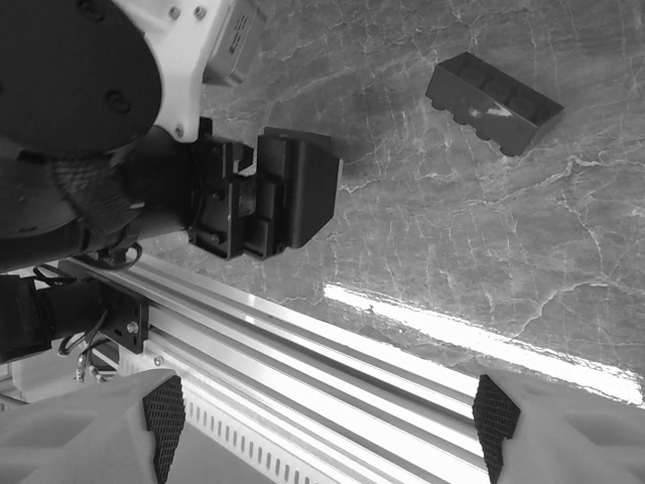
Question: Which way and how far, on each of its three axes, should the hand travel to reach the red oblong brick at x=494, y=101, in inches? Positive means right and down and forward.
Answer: [3.3, -1.9, 5.5]

